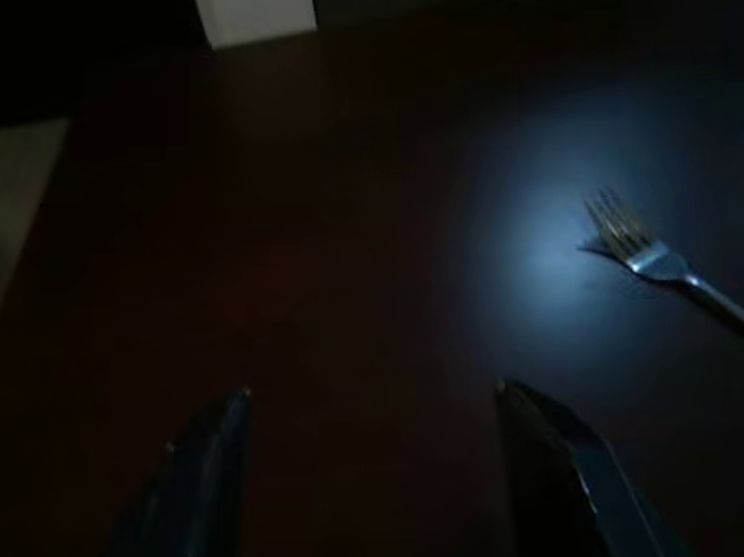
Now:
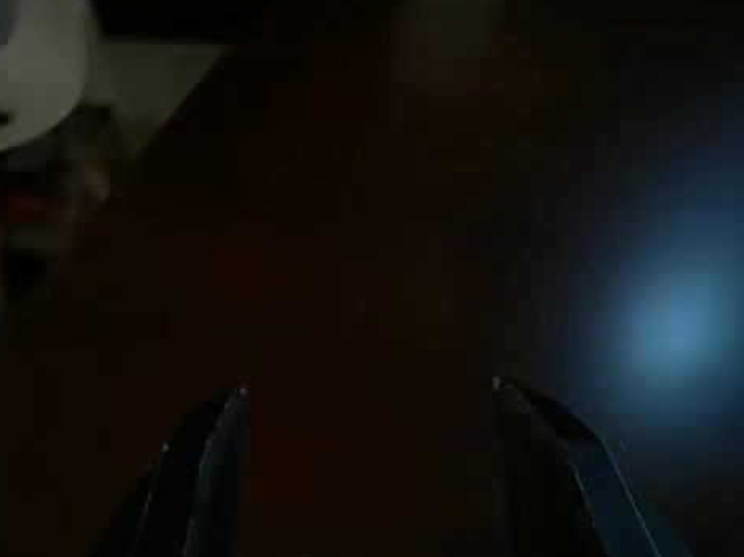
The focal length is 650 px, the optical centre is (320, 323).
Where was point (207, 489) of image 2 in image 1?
on the gripper
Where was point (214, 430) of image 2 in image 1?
on the gripper
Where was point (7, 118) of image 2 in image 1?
out of view
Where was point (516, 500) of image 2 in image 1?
on the gripper
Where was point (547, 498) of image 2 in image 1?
on the gripper
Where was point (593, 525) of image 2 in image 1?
on the gripper
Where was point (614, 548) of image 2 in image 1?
on the gripper
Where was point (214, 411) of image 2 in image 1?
on the gripper
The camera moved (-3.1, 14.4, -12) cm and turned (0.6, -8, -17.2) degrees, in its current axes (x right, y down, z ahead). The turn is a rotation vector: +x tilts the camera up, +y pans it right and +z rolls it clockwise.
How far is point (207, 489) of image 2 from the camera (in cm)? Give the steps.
Same point in image 1: it moves with the camera, so can't triangulate
Estimated depth ≈ 8.4 cm
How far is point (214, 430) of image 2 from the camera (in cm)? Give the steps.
Same point in image 1: it moves with the camera, so can't triangulate
Estimated depth ≈ 9.4 cm
